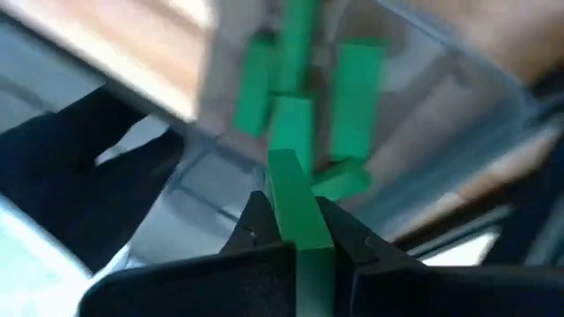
narrower than 0.3 inches, the small green wooden block at pixel 251,113?
a) Yes b) No
b
How far away from the viewer does the small green wooden block at pixel 251,113 sit?
a) 4.9 inches b) 2.7 inches c) 8.7 inches d) 1.5 inches
c
